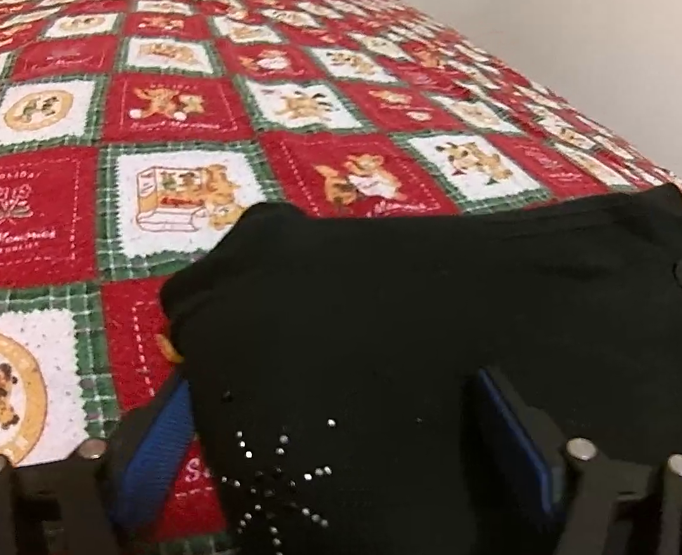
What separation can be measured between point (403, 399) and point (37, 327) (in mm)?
127

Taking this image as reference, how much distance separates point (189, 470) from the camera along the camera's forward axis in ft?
0.316

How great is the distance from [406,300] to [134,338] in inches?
3.73

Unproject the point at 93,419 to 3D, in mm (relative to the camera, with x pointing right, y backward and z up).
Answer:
(-75, -95, -44)

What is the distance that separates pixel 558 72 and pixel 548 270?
5.515 ft

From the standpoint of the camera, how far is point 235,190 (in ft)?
0.609

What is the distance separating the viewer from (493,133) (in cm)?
30.9

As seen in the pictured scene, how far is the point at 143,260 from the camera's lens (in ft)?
0.466

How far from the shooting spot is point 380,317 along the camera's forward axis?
126 millimetres

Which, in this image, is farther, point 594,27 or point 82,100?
point 594,27

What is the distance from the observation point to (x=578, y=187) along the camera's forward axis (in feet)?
0.858

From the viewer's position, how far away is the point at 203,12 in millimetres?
383

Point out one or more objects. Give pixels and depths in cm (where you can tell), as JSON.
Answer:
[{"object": "bed cover", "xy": [30, 225], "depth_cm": 13.1}, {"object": "small shiny studs", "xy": [280, 451], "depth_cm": 9.4}, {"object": "pants", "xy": [448, 313]}]

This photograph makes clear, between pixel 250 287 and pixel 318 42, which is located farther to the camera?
pixel 318 42

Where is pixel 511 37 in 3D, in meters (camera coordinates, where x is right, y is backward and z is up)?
(0.824, -1.474, 1.142)

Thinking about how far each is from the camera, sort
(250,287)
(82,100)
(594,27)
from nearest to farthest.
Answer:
(250,287), (82,100), (594,27)

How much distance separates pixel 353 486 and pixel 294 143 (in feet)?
0.636

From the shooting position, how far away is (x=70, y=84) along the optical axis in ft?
0.663
